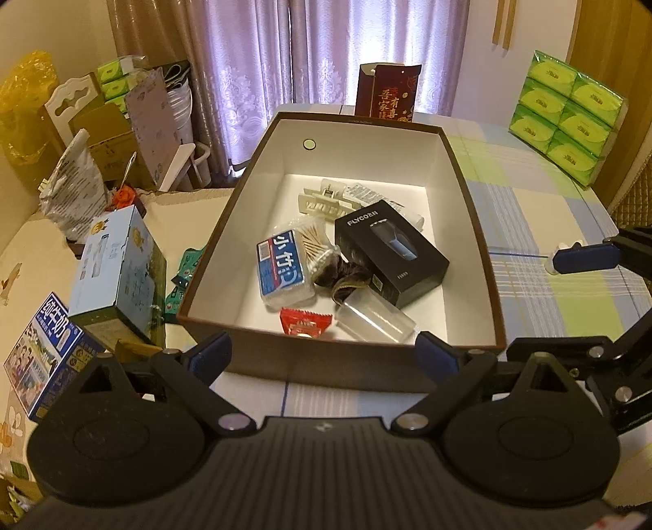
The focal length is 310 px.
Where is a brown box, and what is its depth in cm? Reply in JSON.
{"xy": [476, 229], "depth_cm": 26.9}
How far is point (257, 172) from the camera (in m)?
0.352
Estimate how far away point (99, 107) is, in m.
0.702
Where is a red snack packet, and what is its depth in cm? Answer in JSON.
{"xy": [306, 322], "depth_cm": 28.9}
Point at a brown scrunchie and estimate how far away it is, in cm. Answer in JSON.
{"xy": [342, 277], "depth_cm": 31.7}
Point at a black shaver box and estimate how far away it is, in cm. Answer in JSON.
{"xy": [391, 253], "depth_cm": 33.5}
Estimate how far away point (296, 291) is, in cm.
31.8
